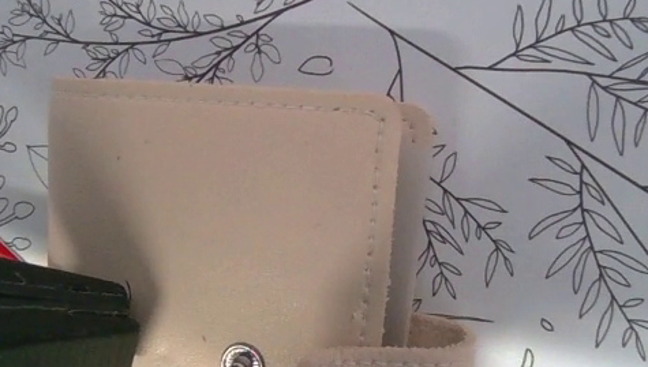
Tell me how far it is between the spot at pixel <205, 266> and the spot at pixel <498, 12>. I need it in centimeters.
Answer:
7.2 cm
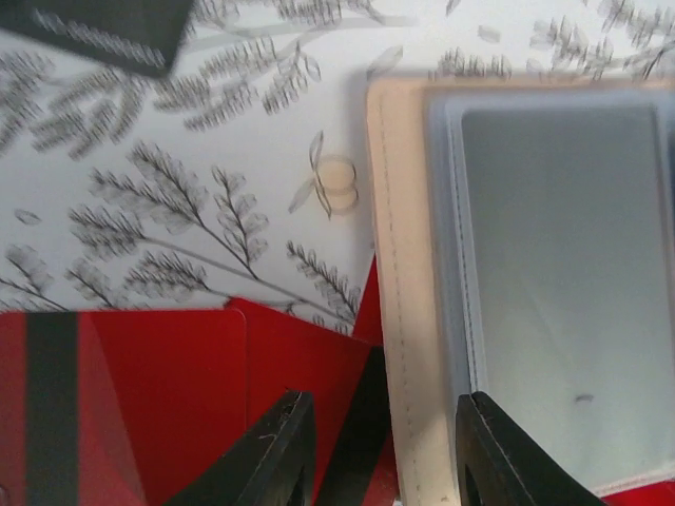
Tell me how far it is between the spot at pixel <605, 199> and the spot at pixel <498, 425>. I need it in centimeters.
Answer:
6.8 cm
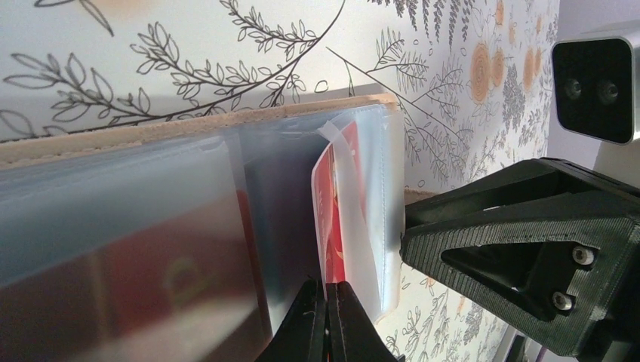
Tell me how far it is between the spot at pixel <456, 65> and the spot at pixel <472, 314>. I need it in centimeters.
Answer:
21.2 cm
